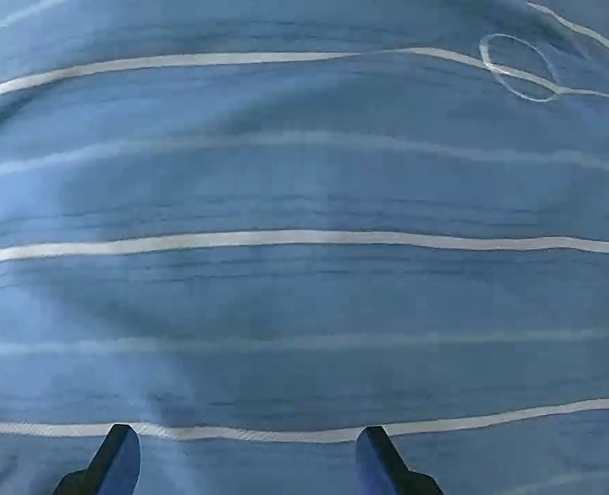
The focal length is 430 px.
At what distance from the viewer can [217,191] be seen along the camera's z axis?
0.150 meters

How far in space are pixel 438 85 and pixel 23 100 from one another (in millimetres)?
169

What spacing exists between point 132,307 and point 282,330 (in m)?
0.053

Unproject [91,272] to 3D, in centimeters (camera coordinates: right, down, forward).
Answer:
(-7.5, 0.7, 14.2)

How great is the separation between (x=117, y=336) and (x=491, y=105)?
0.179 meters

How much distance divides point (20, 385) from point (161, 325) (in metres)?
0.062

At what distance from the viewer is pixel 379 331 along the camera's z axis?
0.499 feet

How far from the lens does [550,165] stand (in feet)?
0.564

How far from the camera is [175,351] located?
0.466ft

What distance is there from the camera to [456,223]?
16.1 cm

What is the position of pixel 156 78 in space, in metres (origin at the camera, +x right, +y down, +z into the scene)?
(-0.054, -0.068, 0.152)

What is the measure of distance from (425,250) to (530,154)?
0.072 metres

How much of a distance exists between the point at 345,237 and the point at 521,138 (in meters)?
0.097

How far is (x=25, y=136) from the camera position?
5.67 inches

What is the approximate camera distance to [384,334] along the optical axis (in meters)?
0.152

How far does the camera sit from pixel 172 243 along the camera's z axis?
0.147 meters

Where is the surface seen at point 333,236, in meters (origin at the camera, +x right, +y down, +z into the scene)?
(0.010, -0.004, 0.154)

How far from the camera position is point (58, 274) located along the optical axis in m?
0.140
